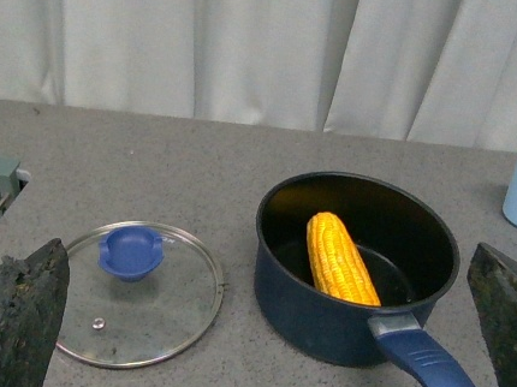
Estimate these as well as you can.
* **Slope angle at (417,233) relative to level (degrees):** 82 degrees
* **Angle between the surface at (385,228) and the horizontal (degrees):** 84 degrees
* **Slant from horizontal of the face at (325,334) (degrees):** 85 degrees
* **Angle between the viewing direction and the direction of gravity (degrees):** 54 degrees
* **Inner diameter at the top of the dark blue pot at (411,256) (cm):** 16.4 centimetres
